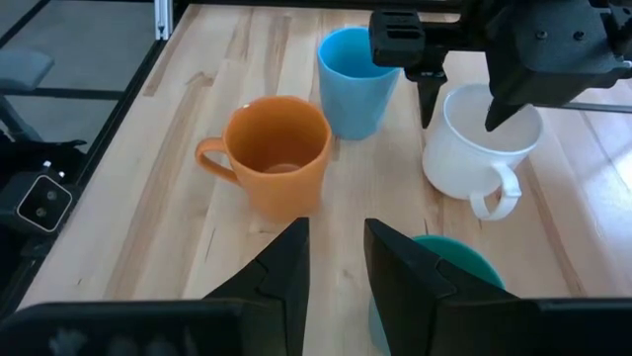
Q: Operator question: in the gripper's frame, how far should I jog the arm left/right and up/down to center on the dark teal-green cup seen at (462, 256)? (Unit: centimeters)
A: right by 8.3 centimeters / down by 6.2 centimeters
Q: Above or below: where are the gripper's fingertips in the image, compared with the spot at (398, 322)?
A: above
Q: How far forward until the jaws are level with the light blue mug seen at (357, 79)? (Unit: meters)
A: 0.215 meters
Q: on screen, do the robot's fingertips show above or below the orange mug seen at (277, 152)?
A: below
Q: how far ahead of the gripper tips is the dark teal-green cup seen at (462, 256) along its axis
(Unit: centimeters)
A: 7.6 centimeters
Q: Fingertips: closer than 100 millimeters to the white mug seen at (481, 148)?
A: no
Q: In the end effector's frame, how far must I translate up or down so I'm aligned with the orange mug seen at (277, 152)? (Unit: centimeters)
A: down by 3.3 centimeters
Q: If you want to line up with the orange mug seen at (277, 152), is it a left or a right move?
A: left
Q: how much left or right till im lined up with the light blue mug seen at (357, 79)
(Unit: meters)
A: right by 0.029 meters
